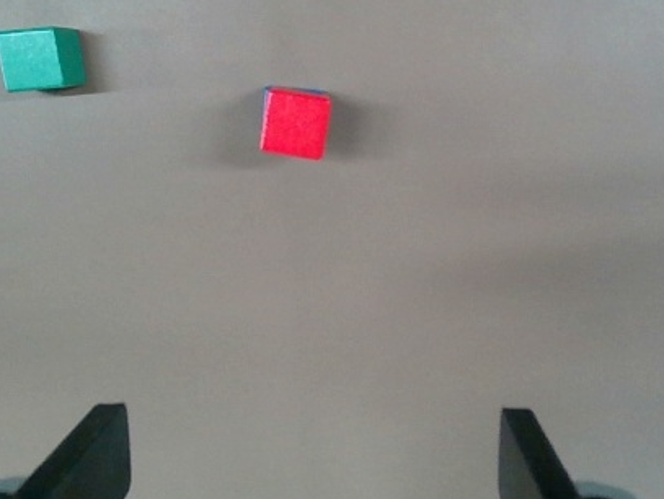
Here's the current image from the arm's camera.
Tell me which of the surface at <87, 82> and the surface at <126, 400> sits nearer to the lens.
the surface at <87, 82>
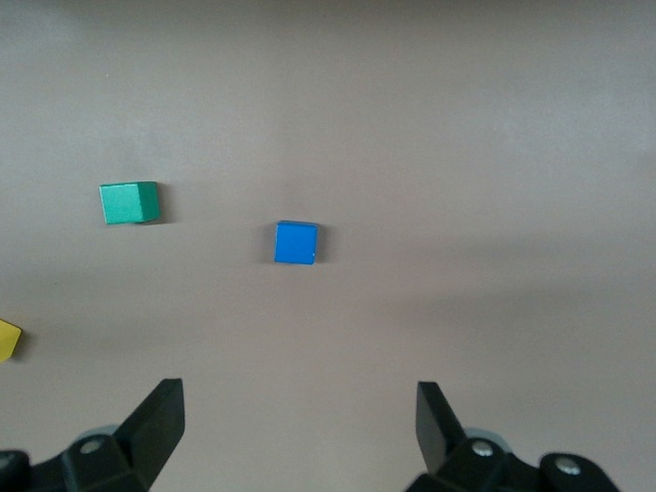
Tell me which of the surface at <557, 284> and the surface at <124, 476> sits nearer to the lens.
the surface at <124, 476>
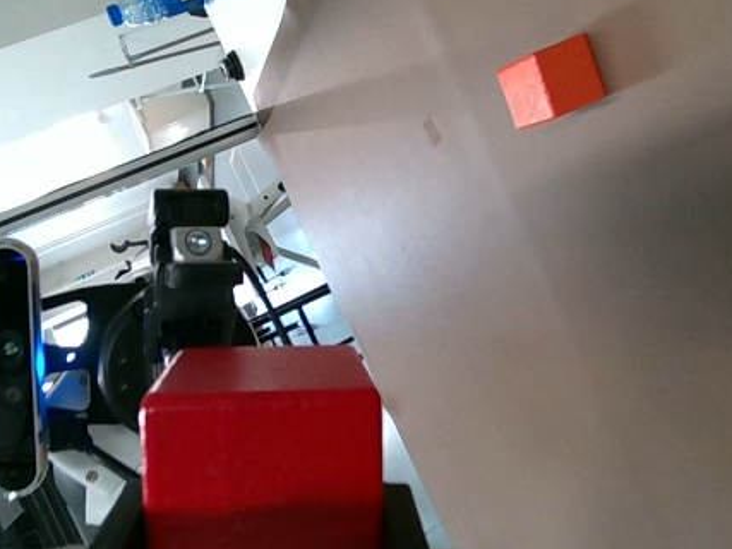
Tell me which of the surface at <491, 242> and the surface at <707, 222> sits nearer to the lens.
the surface at <707, 222>
